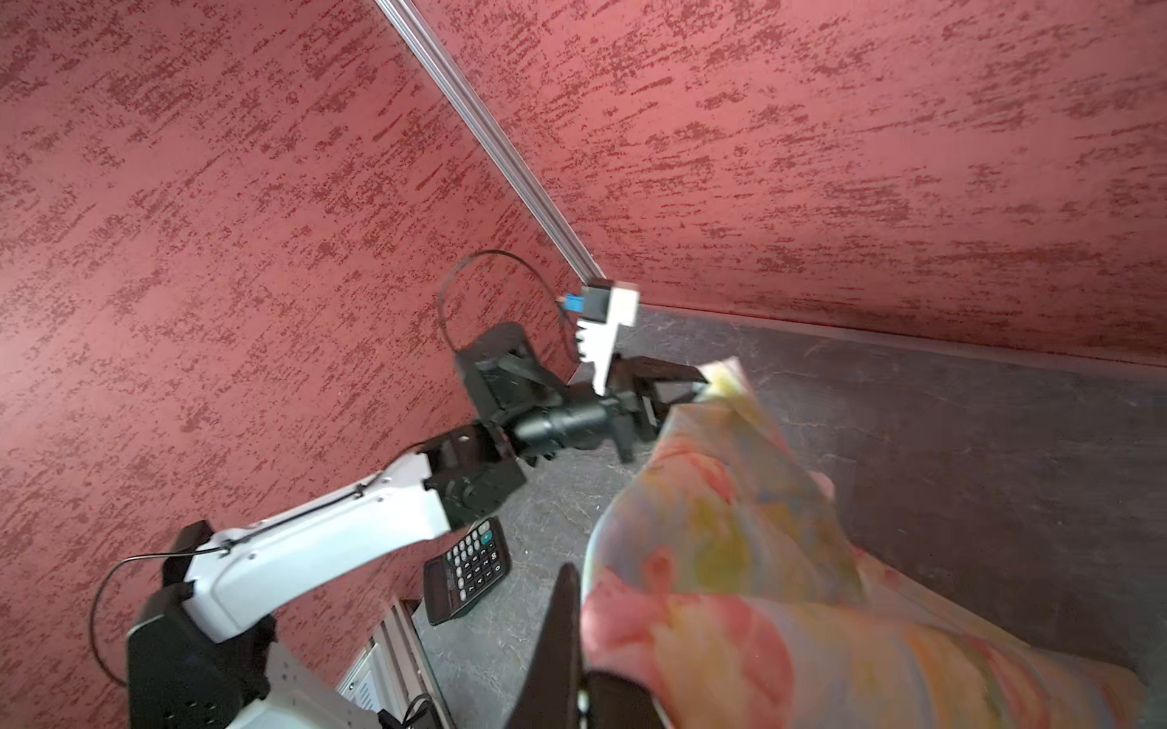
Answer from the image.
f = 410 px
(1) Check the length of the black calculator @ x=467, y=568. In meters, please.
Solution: 0.161 m
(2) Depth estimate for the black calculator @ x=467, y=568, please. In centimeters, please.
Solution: 70.3 cm
